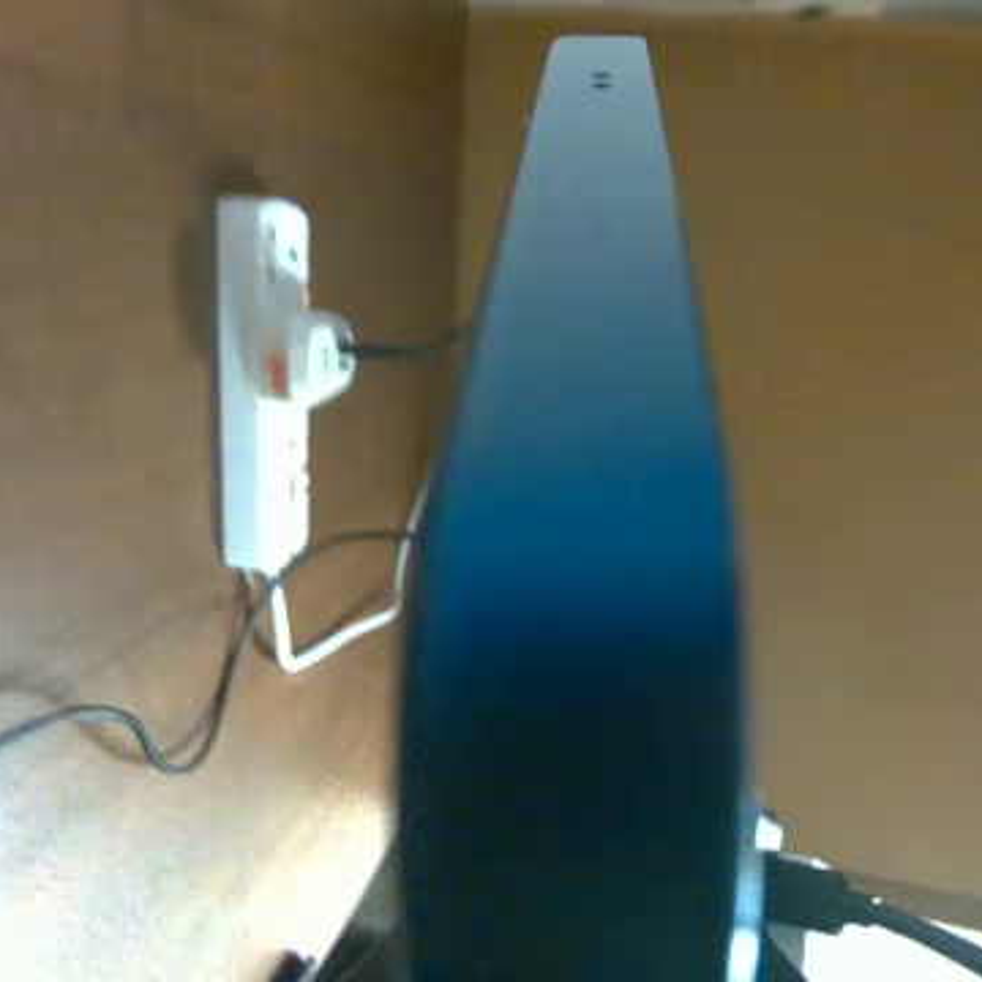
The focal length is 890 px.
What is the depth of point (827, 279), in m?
0.772
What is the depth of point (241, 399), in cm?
48.2
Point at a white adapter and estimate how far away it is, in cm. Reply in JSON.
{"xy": [285, 369], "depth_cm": 46.2}
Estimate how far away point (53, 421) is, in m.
0.363
